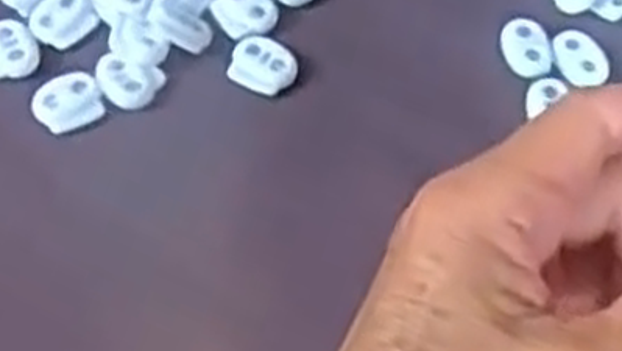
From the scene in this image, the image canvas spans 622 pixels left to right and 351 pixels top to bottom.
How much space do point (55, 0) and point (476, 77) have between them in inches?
5.69

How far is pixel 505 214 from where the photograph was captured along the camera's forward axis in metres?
0.28

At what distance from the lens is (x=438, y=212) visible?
27.8cm

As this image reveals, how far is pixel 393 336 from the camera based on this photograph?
0.27 m

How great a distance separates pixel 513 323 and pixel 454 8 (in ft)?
0.57

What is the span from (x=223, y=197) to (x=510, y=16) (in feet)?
0.39

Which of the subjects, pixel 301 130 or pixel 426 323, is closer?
pixel 426 323

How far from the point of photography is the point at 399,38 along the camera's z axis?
1.337 ft

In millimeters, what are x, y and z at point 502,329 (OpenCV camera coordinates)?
(42, 34, 266)

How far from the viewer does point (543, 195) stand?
0.28 m

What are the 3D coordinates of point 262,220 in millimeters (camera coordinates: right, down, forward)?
(-16, 15, 384)

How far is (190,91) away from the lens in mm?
393

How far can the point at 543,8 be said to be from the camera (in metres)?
0.41

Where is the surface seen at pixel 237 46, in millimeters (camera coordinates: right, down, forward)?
(-24, -43, 396)

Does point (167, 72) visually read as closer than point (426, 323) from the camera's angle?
No

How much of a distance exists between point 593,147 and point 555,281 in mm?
42

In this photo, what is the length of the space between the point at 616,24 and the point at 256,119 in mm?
128

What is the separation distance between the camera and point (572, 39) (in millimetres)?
406

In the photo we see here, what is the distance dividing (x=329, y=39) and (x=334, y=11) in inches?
0.52

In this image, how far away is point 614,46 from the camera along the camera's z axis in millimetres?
406
